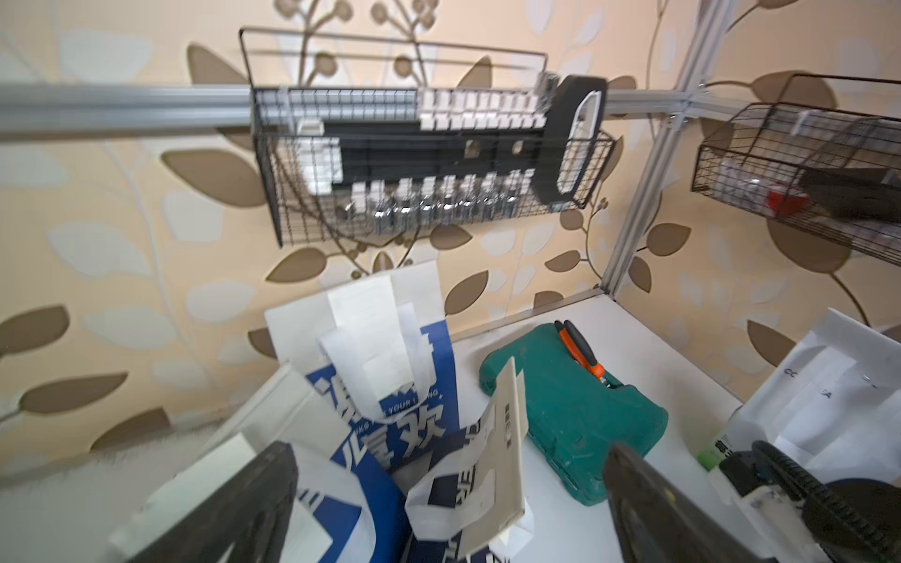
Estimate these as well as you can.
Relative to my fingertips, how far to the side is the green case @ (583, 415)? My estimate is 0.198 metres to the right.
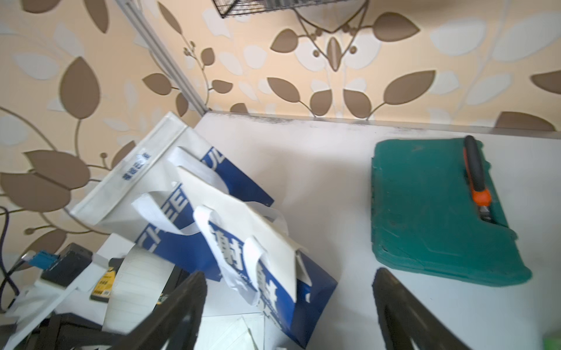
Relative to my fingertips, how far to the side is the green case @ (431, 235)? My estimate is 0.226 metres to the right.
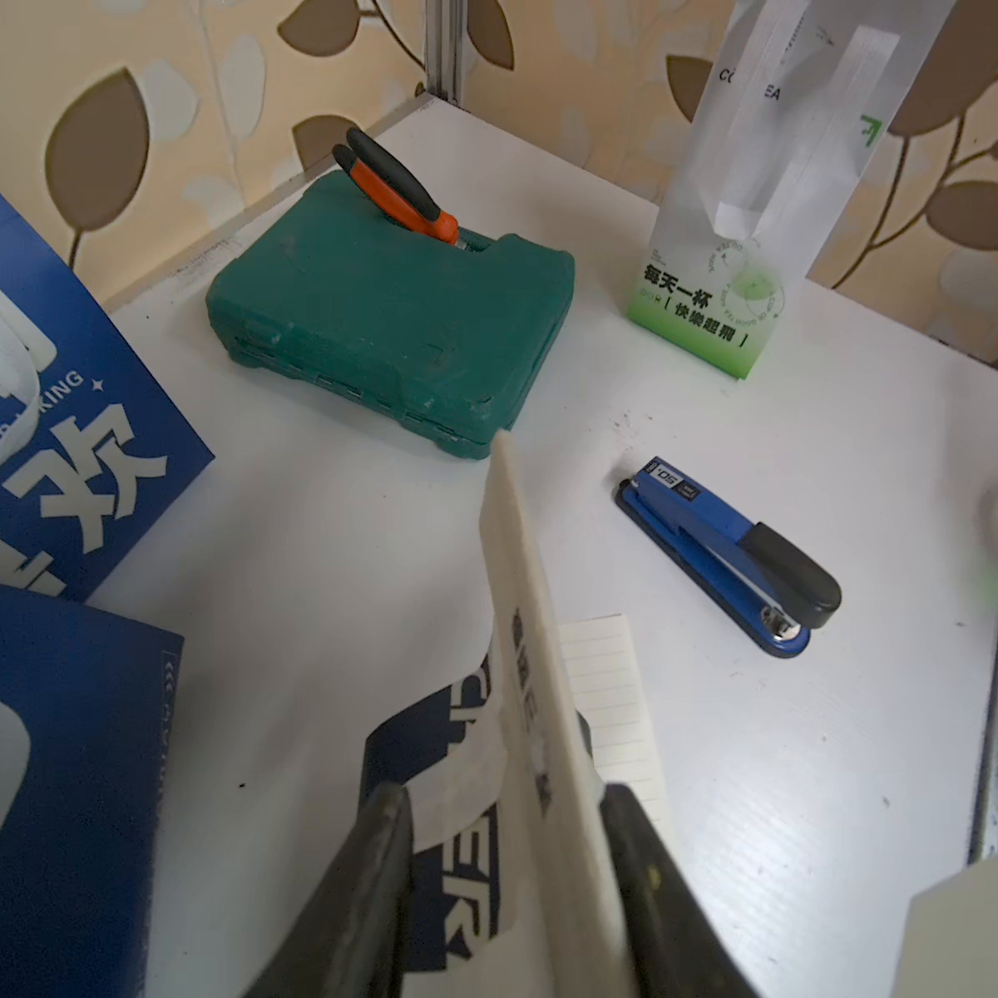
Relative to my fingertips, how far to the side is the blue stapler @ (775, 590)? My estimate is 0.170 metres to the right.
